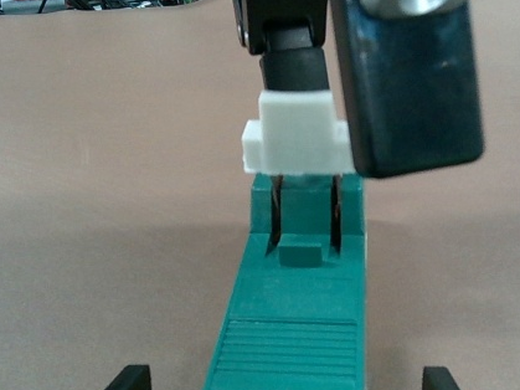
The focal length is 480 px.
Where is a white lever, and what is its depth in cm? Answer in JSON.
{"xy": [294, 137], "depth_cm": 16.6}
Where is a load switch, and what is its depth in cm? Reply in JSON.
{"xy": [288, 333], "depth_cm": 13.9}
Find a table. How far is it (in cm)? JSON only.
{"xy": [65, 221], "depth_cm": 24.6}
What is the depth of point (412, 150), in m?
0.097
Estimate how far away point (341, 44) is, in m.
0.095
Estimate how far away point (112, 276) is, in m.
0.210
